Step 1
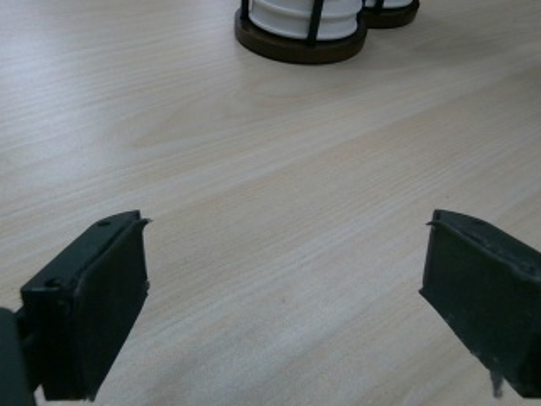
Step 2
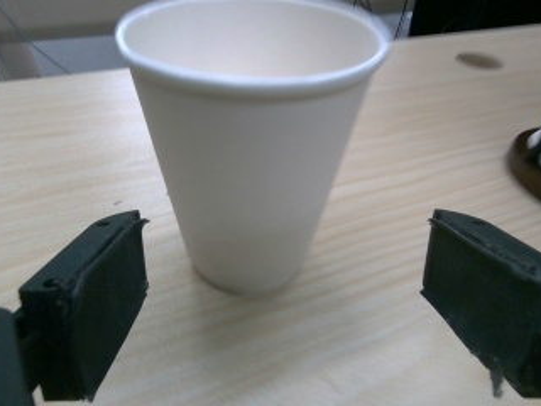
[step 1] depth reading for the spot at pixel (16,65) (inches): 9.4
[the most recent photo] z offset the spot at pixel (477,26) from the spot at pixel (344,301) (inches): 40.1
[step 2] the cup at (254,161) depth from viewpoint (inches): 4.2
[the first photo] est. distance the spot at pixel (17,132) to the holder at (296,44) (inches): 7.3
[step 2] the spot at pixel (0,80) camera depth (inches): 49.0
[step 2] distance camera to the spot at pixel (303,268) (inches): 7.3
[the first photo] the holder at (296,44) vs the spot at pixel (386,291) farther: holder at (296,44)
